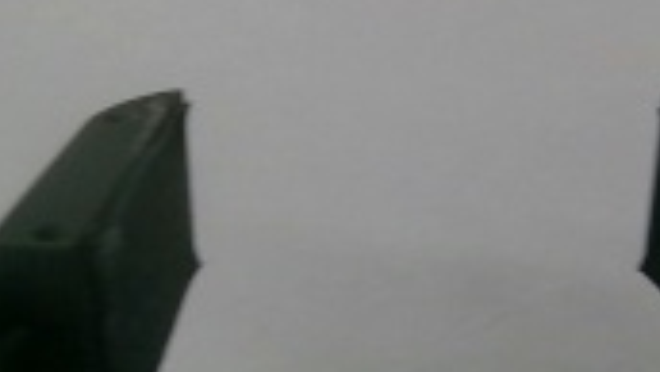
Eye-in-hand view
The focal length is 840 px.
The spot at 489,147 vs the spot at 220,9, which is nearer the lens?
A: the spot at 220,9
B: the spot at 489,147
B: the spot at 489,147
Which is the far one, the spot at 516,74 or the spot at 600,170?
A: the spot at 600,170
B: the spot at 516,74
B: the spot at 516,74
Work out how far the spot at 650,155 is from the camera's viewpoint.
A: 18.6 cm
B: 26.8 cm
C: 55.4 cm
D: 38.5 cm
A: 18.6 cm
